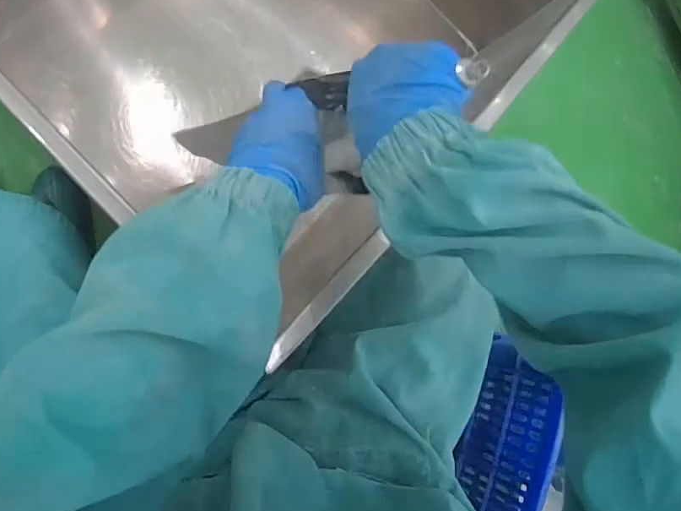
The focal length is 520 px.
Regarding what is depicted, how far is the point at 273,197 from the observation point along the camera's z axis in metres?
0.317

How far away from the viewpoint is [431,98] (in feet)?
0.977

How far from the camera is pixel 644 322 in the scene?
0.244m

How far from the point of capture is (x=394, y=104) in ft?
0.994

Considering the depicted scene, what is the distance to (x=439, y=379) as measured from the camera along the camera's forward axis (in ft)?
1.618

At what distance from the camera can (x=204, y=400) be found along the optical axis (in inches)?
12.21

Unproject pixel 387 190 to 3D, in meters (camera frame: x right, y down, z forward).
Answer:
(0.027, -0.037, 0.292)

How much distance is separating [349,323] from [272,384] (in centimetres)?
10.2

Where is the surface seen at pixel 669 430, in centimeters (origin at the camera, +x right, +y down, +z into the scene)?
(15.6, 7.5, 19.4)

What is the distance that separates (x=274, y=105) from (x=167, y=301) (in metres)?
0.193

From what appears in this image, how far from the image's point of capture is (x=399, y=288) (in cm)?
53.0

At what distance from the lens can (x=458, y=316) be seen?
1.679ft

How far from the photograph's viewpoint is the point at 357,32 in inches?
41.01

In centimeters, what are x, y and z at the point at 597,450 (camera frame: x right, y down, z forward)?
(12.9, 9.1, 21.8)
